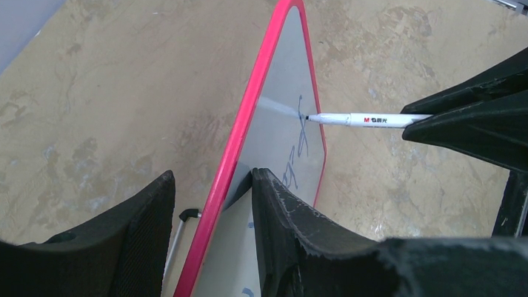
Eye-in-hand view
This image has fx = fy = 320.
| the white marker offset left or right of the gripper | right by 9.1 cm |
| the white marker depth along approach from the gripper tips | 6.8 cm |
